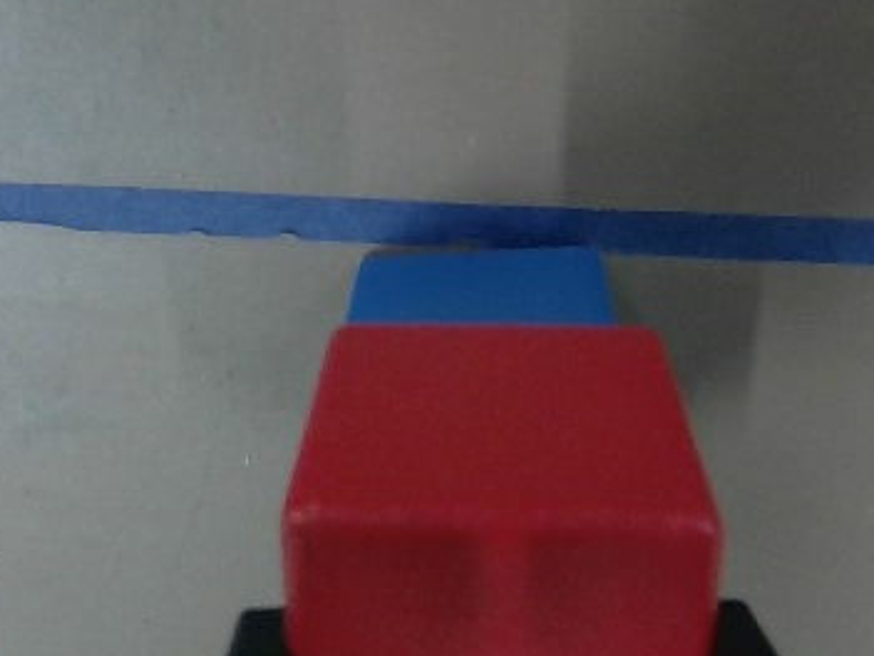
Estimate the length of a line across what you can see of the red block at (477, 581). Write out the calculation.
Actual size ≈ 4.9 cm
Endpoints: (286, 581), (716, 581)
Size in pixels = 716 - 286 = 430 px
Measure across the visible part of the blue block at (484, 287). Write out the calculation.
Actual size ≈ 4.8 cm
Endpoints: (353, 287), (607, 287)
Size in pixels = 607 - 353 = 254 px
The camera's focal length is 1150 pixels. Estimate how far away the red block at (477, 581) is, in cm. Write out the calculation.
Distance = focal length × actual size / size in pixels = 1150 × 4.9 / 430 = 13.1 cm
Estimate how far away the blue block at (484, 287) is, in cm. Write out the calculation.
Distance = focal length × actual size / size in pixels = 1150 × 4.8 / 254 = 21.7 cm
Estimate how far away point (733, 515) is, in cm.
25.5
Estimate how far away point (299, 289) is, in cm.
23.8
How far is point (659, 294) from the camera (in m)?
0.233
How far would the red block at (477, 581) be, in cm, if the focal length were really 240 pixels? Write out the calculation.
Distance = focal length × actual size / size in pixels = 240 × 4.9 / 430 = 2.7 cm
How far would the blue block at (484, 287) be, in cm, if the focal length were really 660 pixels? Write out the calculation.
Distance = focal length × actual size / size in pixels = 660 × 4.8 / 254 = 12.5 cm
